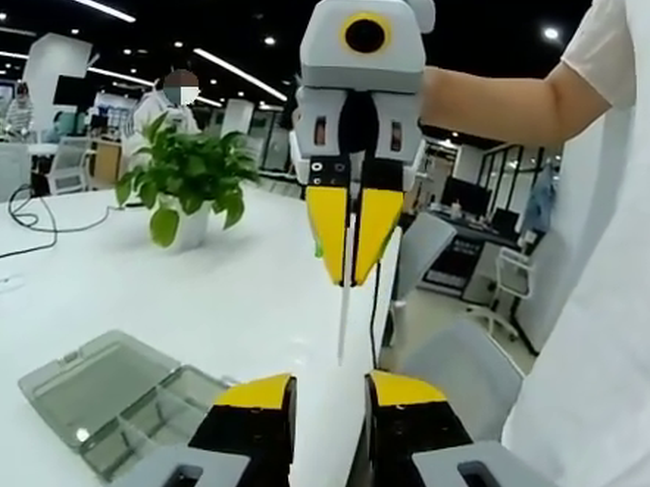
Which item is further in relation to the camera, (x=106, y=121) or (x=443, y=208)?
(x=106, y=121)

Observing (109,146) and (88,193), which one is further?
(109,146)

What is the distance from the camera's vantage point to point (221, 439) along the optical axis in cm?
6.6

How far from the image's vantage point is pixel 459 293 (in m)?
2.932

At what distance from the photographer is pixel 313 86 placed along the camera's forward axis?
183 millimetres

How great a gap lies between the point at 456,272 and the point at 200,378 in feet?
9.929

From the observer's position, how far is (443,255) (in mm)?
2938

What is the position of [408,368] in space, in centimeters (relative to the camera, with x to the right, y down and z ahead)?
(10.4, 15.7, 35.8)

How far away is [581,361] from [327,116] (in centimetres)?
21.1

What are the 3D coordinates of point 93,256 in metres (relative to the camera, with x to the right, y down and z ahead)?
(-0.492, 0.030, 0.525)

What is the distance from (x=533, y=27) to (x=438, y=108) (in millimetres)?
3258

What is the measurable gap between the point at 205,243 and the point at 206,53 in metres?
4.930

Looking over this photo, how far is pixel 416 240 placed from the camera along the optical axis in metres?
1.362

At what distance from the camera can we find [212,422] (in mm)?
72

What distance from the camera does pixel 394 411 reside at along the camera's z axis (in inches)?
3.12

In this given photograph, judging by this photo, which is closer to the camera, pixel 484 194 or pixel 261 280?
pixel 261 280

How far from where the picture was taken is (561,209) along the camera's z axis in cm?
205.4
